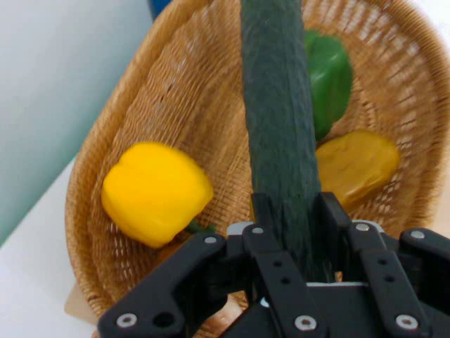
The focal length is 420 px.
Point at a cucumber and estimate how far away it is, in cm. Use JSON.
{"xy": [277, 91], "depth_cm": 20.0}
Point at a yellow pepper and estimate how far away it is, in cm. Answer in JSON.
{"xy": [157, 188], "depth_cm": 31.5}
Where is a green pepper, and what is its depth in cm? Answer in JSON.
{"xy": [330, 70], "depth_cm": 34.2}
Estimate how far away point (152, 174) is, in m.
0.32
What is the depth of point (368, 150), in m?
0.34
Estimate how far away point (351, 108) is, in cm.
41.6
